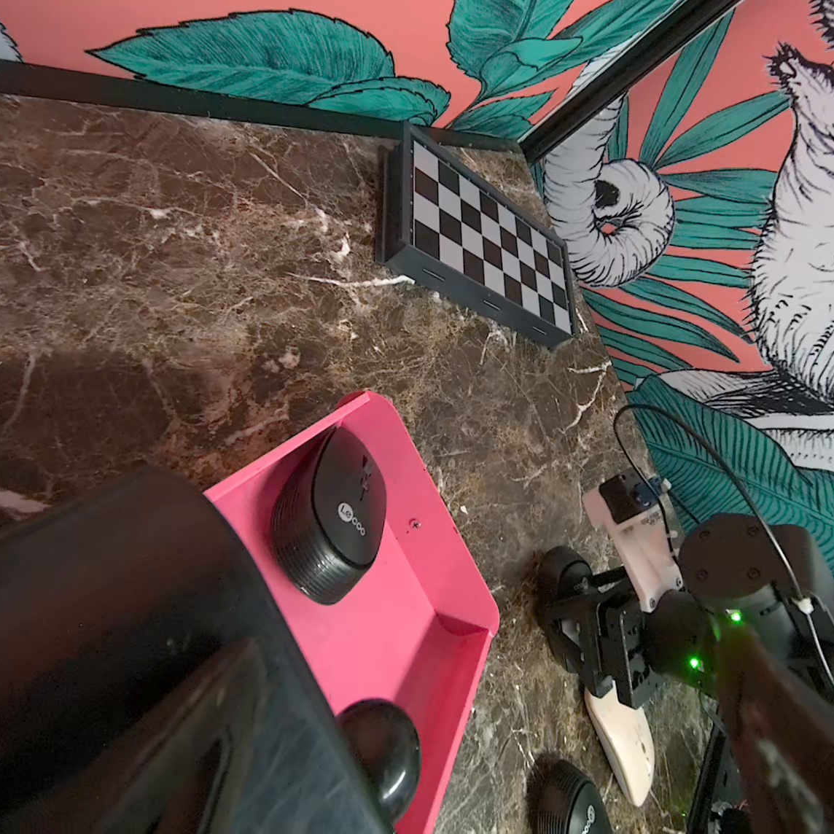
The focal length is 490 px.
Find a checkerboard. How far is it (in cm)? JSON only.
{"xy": [456, 224], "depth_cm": 45.7}
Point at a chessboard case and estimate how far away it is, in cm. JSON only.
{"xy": [412, 261], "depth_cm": 41.7}
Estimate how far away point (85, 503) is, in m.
0.103
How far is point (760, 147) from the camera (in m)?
0.595
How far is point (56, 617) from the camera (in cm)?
8.6
